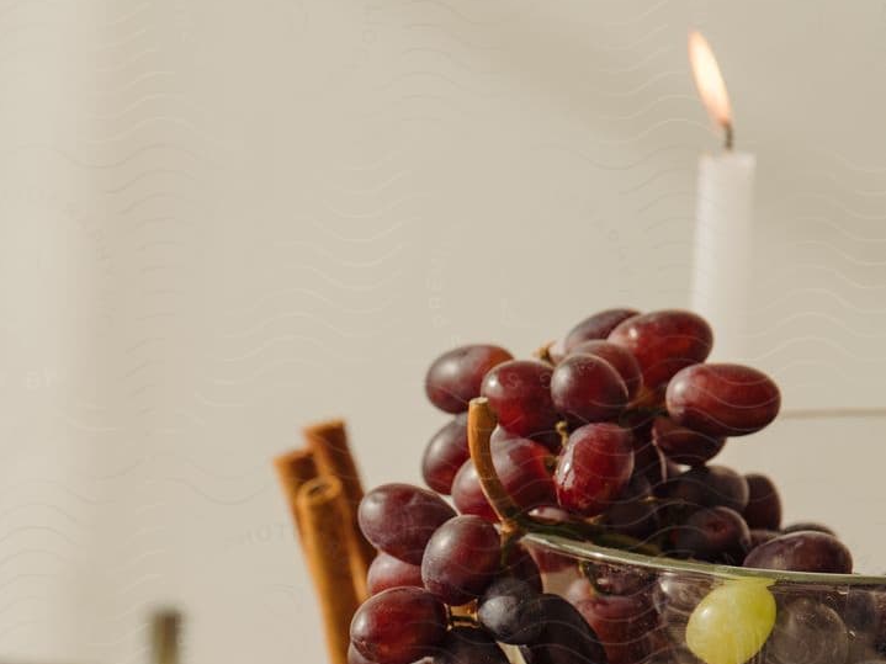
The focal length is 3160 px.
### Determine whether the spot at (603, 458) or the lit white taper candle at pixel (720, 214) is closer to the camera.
The spot at (603, 458).

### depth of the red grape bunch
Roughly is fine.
Approximately 83 cm.

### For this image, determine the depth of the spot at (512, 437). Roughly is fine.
Approximately 85 cm.

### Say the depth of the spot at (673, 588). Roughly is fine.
Approximately 81 cm.

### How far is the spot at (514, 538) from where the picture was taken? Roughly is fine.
Approximately 83 cm.

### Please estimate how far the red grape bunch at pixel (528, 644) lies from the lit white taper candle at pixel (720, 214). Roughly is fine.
Approximately 20 cm.

